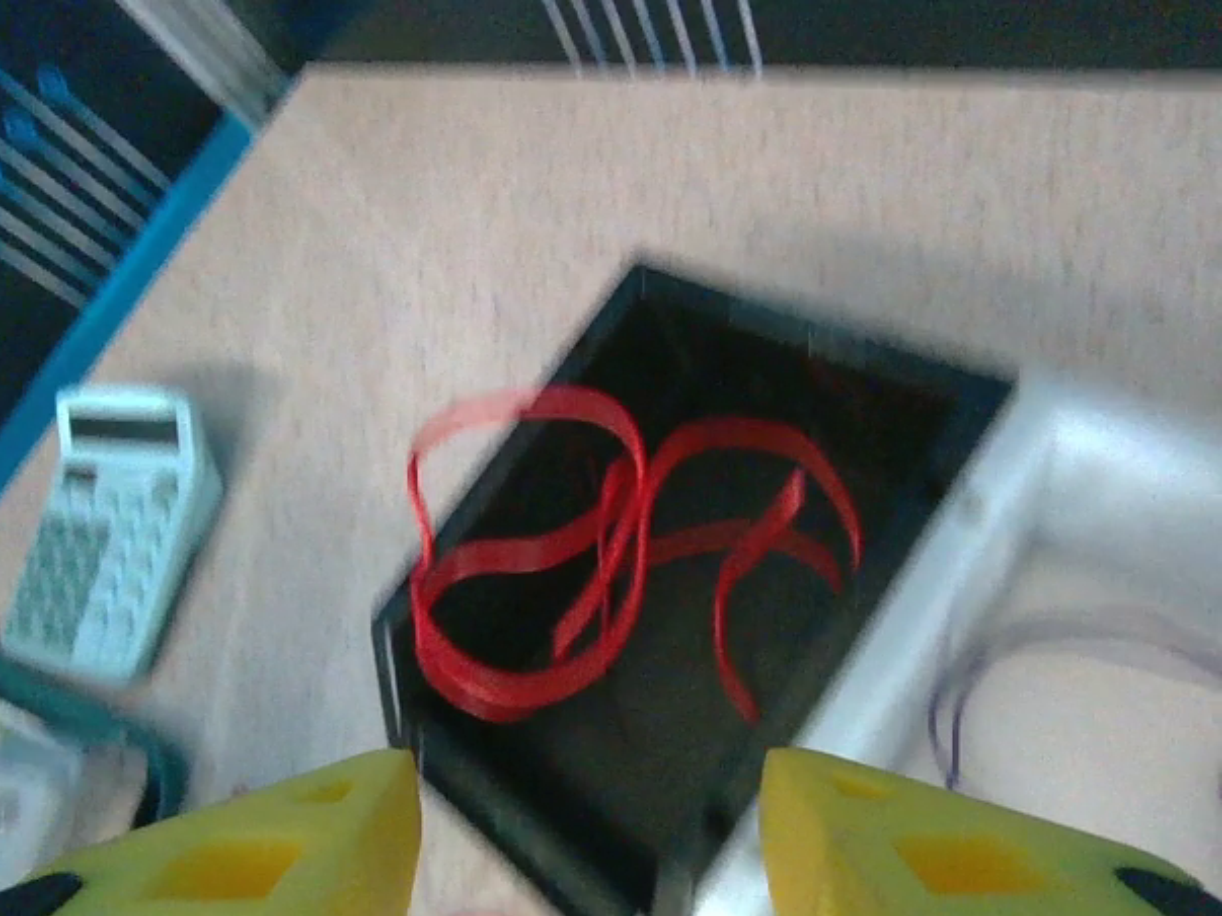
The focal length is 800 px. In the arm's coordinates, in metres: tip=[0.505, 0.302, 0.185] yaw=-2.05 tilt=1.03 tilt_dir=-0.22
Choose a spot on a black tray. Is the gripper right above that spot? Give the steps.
Black tray: at (858, 436)
Going straight down, the gripper lands at: (815, 877)
Error right in the picture ≈ 0.037 m
Error up in the picture ≈ 0.118 m
Picture right, in the arm's axes = (cos(yaw), sin(yaw)) = (cos(-2.05), sin(-2.05)) = (-0.461, -0.887)
Picture up, in the arm's axes = (-sin(yaw), cos(yaw)) = (0.887, -0.461)
Move = error right · picture right + error up · picture up = 0.037 · (-0.461, -0.887) + 0.118 · (0.887, -0.461) = (0.088, -0.087) m
Goal = tip + move = (0.505, 0.302) + (0.088, -0.087) = (0.593, 0.215) m
Distance to move = √(0.088² + (-0.087)²) = 0.124 m
Lined up (within 0.02 m)? 0.124 ≥ 0.02, so no
